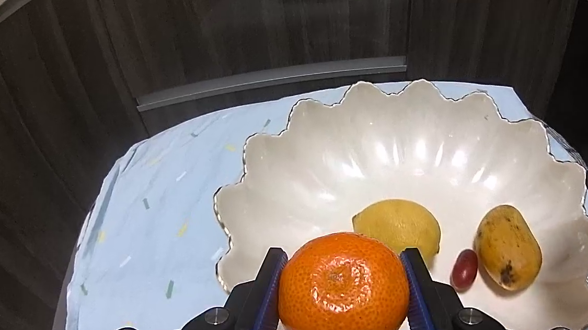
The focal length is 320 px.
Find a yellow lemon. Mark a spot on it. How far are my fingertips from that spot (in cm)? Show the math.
Where the fingertips would meet: pixel (342, 258), depth ≈ 13.1 cm
Yellow lemon: pixel (401, 224), depth ≈ 20.2 cm
Ahead = object depth − fingertip depth = 20.2 − 13.1 = 7.1 cm
Right of the fingertips ≈ 3.8 cm
Down from the fingertips ≈ -0.3 cm
Straight-line distance = √(ahead² + right² + down²) = √(7.1² + 3.8² + (-0.3)²) = 8.1 cm
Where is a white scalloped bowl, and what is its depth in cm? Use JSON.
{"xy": [399, 143], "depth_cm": 31.0}
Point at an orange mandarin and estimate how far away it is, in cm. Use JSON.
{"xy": [344, 295], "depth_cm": 8.8}
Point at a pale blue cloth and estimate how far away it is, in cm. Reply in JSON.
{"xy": [153, 237], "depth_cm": 25.9}
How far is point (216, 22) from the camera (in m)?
0.500
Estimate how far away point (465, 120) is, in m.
0.293
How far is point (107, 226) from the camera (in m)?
0.263
